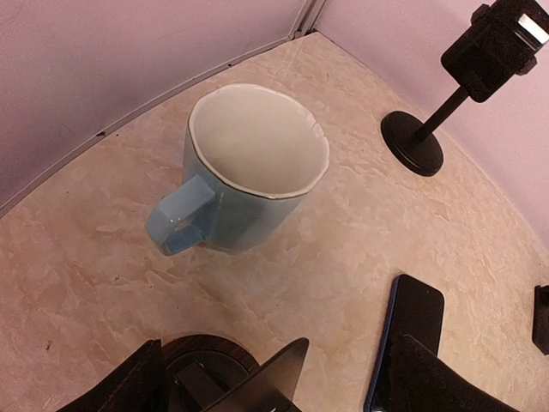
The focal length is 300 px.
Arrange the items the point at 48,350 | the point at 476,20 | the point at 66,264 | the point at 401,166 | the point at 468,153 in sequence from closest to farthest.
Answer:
the point at 48,350 < the point at 66,264 < the point at 476,20 < the point at 401,166 < the point at 468,153

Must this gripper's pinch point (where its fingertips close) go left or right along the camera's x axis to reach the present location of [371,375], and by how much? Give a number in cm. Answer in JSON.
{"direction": "right", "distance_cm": 8.3}

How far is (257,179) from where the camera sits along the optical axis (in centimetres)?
23.2

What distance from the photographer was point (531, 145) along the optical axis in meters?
0.403

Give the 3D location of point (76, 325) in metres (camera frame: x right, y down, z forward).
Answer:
(-0.142, 0.085, 0.173)

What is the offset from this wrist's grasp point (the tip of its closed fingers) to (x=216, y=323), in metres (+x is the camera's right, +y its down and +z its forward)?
(-0.045, 0.036, 0.118)

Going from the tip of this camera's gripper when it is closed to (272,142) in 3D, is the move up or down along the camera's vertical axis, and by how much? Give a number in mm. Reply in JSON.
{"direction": "up", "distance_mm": 95}

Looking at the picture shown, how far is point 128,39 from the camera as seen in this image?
23.9 centimetres

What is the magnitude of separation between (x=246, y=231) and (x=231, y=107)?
0.079 meters

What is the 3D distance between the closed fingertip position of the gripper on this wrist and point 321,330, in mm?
156

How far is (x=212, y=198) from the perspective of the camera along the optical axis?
0.487 ft

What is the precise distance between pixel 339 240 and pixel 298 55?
0.301m

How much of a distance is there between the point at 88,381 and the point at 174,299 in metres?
0.092

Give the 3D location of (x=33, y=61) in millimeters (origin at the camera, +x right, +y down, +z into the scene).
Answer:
(-188, -113, 164)

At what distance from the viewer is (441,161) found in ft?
1.320

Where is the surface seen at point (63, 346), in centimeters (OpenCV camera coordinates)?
(-15.0, 9.9, 16.2)

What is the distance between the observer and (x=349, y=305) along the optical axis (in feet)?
0.842

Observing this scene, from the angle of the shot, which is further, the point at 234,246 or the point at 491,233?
the point at 491,233

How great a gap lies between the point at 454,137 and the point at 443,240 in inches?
10.63

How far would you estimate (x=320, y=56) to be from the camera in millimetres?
449

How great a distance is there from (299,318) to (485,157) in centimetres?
49.5

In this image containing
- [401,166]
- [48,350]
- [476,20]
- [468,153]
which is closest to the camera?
[48,350]

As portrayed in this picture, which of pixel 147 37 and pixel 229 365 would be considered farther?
pixel 147 37

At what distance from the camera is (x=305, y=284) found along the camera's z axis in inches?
9.96

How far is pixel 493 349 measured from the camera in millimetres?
289

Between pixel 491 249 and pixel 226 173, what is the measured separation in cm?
40.5

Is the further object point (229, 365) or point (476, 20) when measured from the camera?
point (476, 20)
